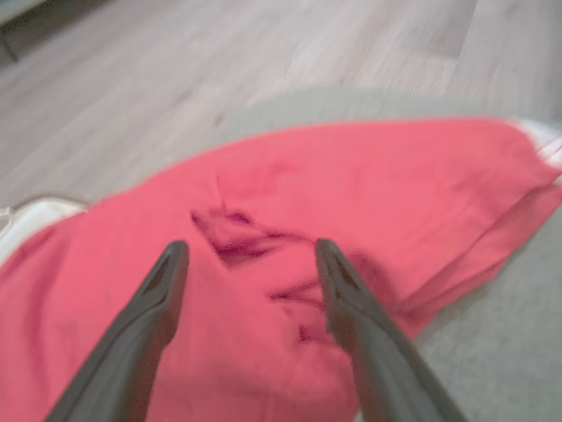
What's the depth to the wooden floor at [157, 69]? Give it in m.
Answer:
1.119 m
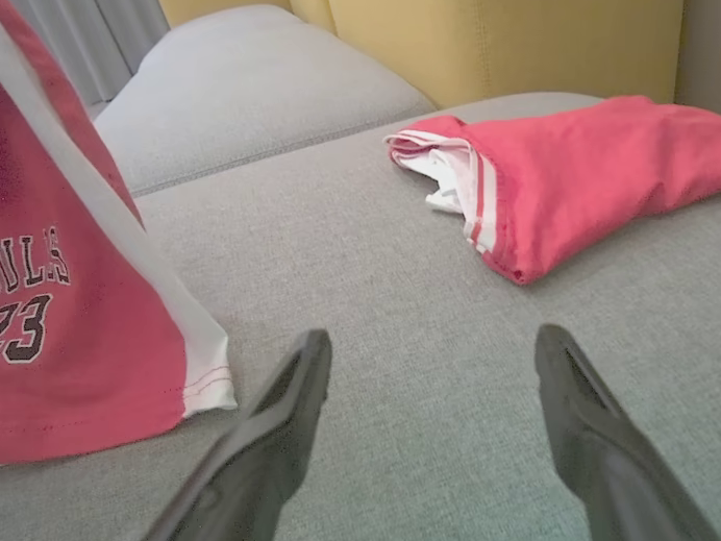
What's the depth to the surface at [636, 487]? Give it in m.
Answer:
0.063 m
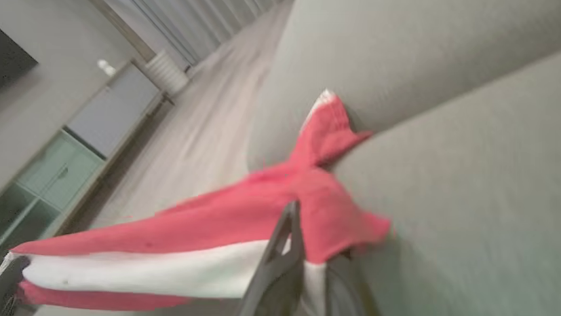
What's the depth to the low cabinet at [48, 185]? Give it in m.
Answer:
2.023 m
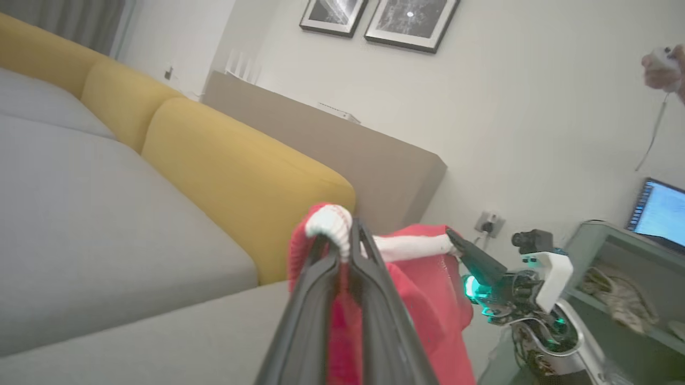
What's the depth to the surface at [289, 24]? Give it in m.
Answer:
1.617 m
